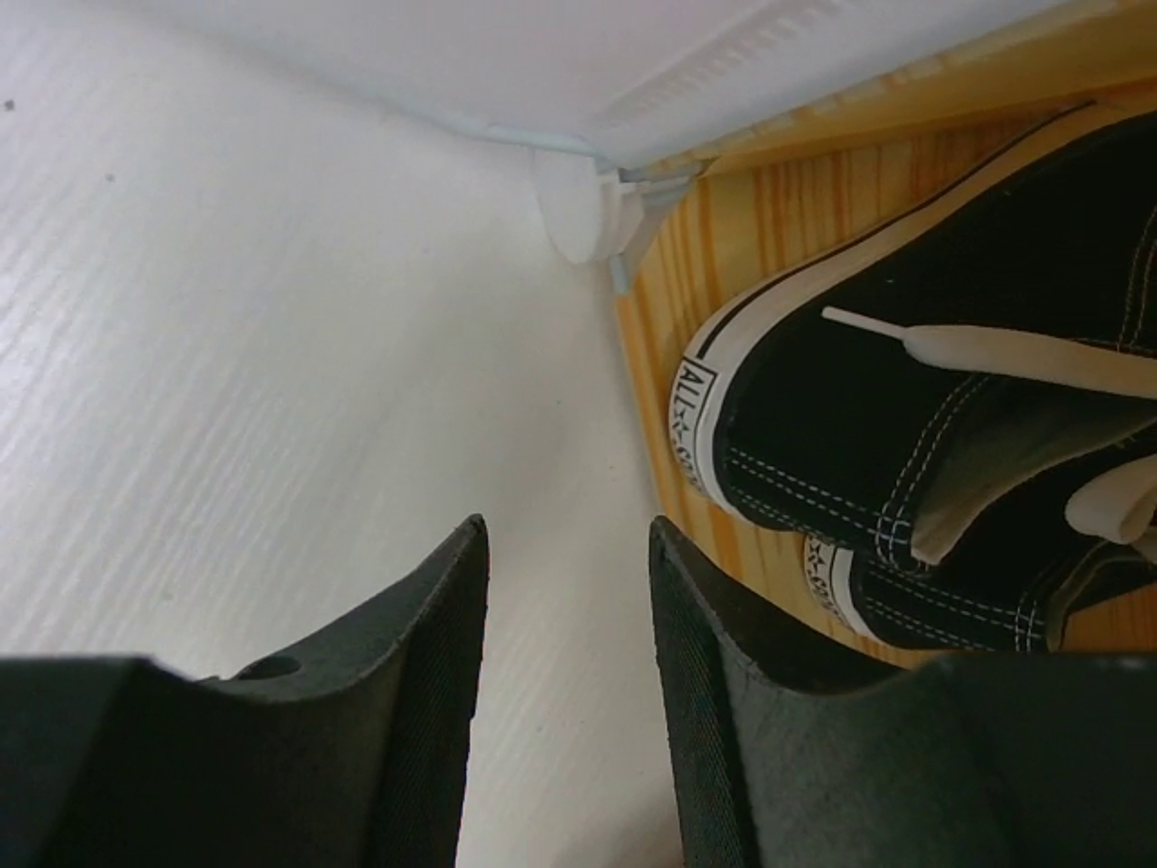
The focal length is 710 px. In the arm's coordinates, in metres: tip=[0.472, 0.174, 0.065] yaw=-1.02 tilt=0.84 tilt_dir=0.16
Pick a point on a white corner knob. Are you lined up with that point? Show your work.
White corner knob: pixel (583, 207)
Going straight down, the gripper lands at: (495, 492)
Gap right in the image ≈ 0.021 m
Gap up in the image ≈ 0.076 m
Image right, in the arm's axes = (cos(yaw), sin(yaw)) = (cos(-1.02), sin(-1.02)) = (0.523, -0.852)
Image up, in the arm's axes = (-sin(yaw), cos(yaw)) = (0.852, 0.523)
Move = gap right × image right + gap up × image up = 0.021 × (0.523, -0.852) + 0.076 × (0.852, 0.523) = (0.076, 0.022) m
Goal = tip + move = (0.472, 0.174) + (0.076, 0.022) = (0.548, 0.196) m
Distance to move = √(0.076² + 0.022²) = 0.079 m
Lined up (within 0.02 m)? 0.079 ≥ 0.02, so no
